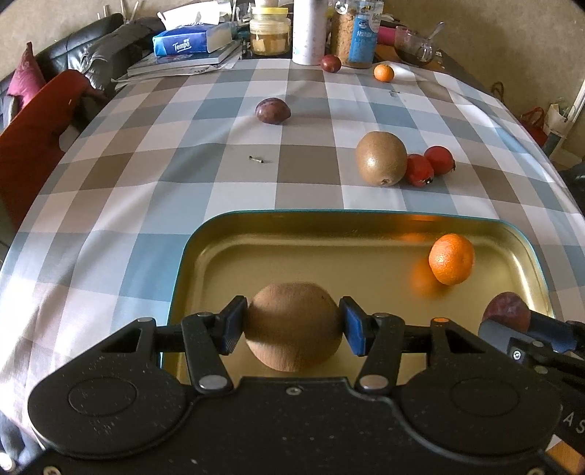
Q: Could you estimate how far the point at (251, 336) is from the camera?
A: Roughly 12.5 centimetres.
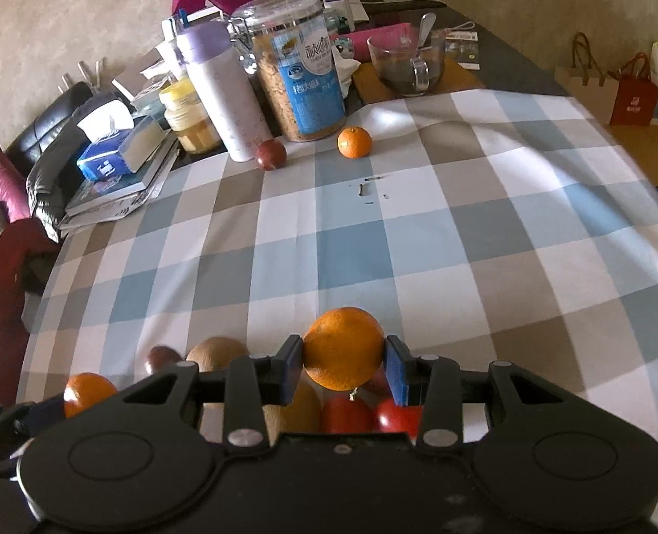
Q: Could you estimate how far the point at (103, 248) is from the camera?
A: Roughly 40.5 centimetres.
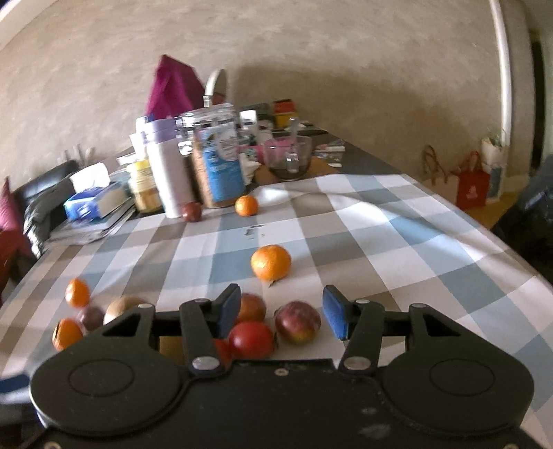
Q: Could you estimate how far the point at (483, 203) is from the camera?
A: Roughly 167.2 centimetres.
